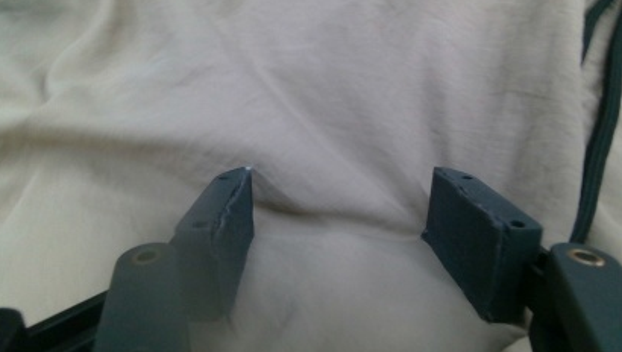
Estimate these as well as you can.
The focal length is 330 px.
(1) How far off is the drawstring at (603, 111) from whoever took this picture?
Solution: 13.3 cm
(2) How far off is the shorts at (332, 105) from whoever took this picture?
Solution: 14.2 cm
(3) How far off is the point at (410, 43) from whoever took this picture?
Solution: 15.1 cm
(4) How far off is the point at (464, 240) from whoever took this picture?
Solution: 8.2 cm
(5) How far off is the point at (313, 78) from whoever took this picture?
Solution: 14.7 cm
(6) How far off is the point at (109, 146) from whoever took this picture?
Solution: 13.4 cm
